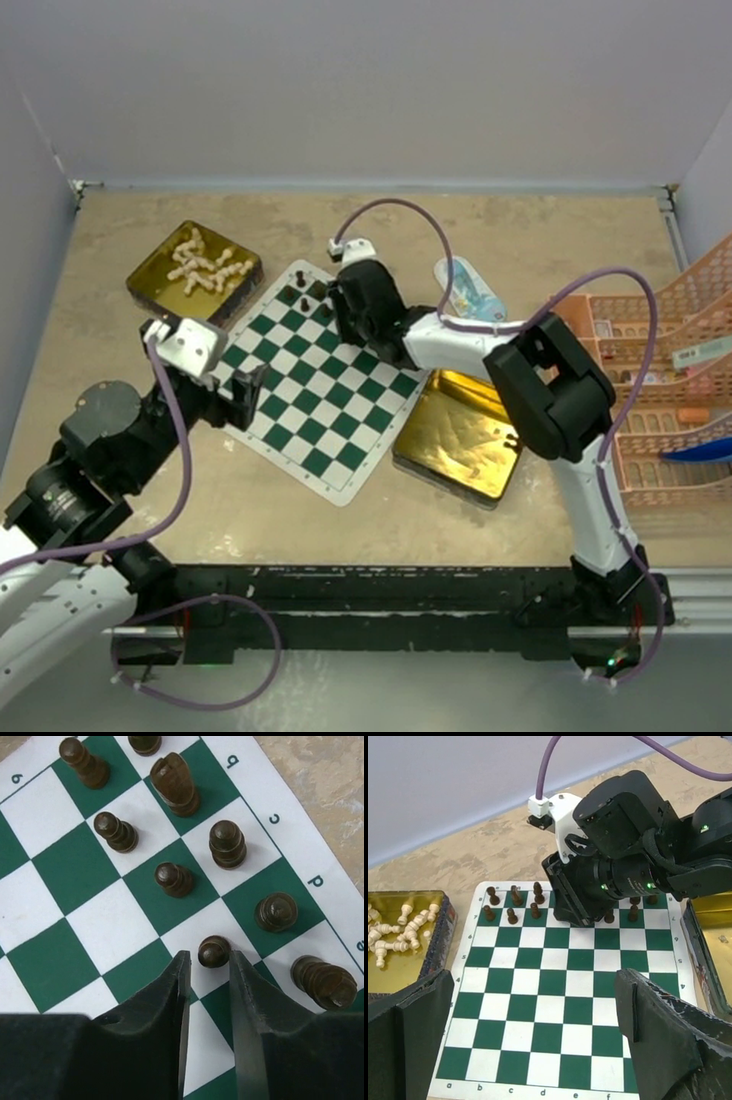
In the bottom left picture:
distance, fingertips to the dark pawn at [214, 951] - 0.5 centimetres
